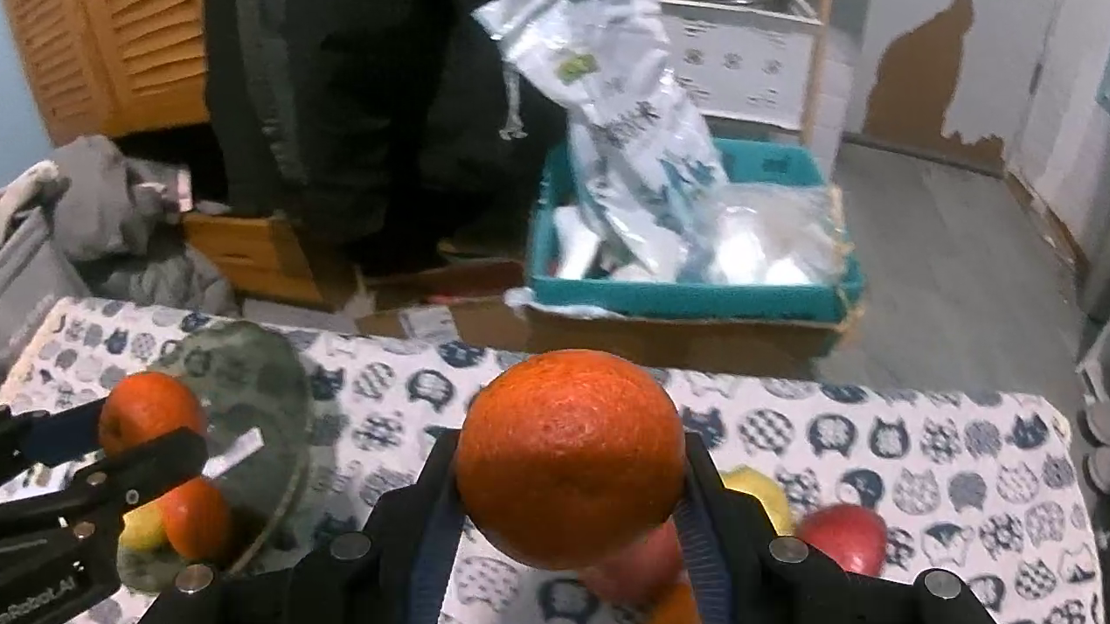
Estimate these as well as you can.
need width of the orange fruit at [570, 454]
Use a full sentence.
Width-wise, the orange fruit at [570, 454] comes in at 4.4 centimeters.
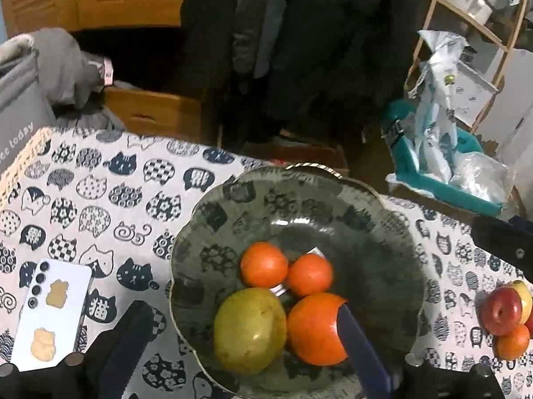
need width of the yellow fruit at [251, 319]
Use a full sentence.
Width-wise, the yellow fruit at [251, 319] comes in at 5.7 centimeters.
